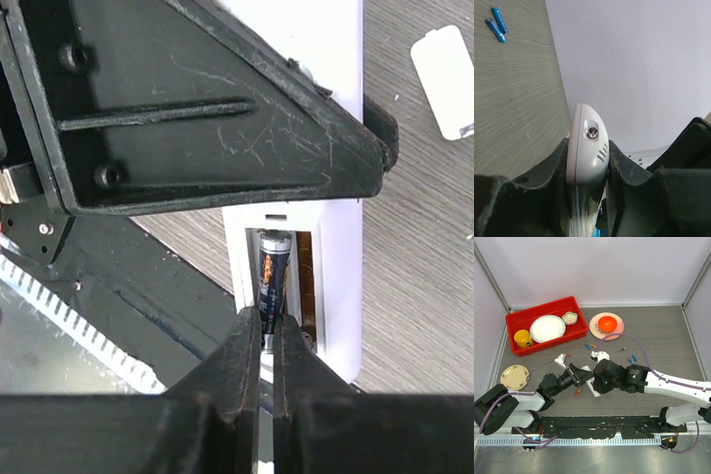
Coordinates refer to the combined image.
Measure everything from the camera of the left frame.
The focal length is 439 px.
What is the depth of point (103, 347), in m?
0.38
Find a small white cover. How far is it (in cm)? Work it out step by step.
Location: (452, 82)
Endpoints: (430, 32), (470, 134)
Size in pixels = sqrt((470 - 430)^2 + (134 - 32)^2) = 110 px
True size ≈ 6.2 cm
Distance = focal length * true size / size in pixels = 439 * 6.2 / 110 = 24.7 cm
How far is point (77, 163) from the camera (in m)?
0.11
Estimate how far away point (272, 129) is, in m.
0.11
